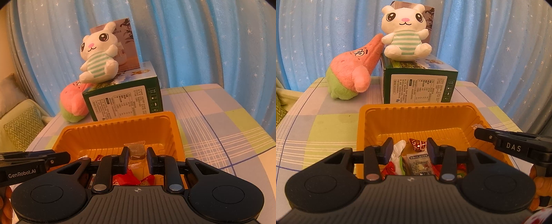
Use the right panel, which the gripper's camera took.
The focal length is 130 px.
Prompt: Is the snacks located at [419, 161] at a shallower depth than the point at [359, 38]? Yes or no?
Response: yes

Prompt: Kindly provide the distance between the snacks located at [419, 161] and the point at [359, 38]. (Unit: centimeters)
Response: 66.8 centimeters

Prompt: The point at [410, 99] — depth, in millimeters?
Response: Depth: 348 millimeters.

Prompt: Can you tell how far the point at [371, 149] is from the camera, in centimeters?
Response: 9.2 centimeters or so.

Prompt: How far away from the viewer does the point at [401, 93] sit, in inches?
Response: That's 13.0 inches.

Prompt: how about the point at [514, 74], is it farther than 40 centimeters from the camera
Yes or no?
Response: yes

